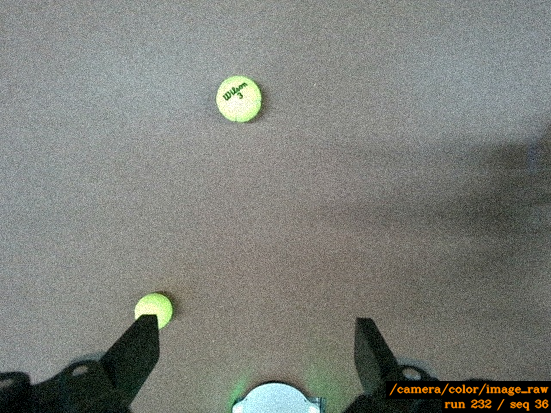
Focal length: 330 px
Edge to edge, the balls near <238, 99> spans 7.0 cm.
